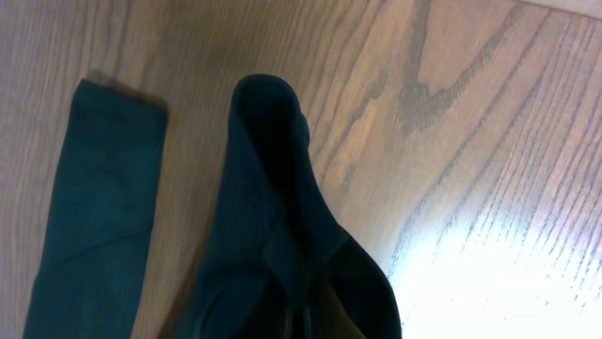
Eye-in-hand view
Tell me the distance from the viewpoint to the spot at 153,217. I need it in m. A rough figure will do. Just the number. 0.27
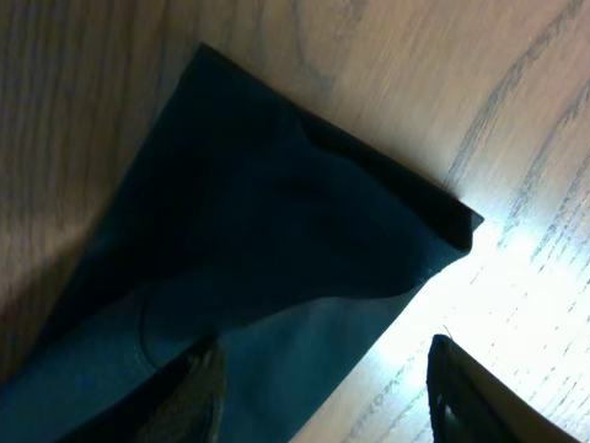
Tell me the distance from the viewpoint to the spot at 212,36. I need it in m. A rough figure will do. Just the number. 0.12
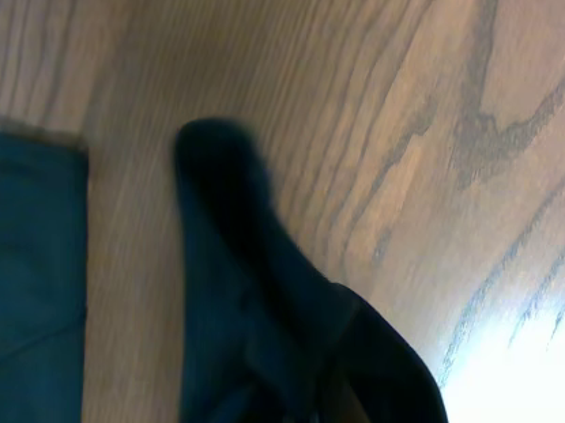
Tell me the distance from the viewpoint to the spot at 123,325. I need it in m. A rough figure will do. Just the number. 0.28
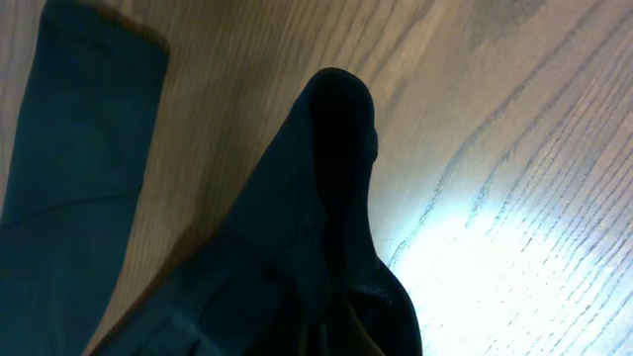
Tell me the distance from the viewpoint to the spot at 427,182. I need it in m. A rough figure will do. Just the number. 0.22
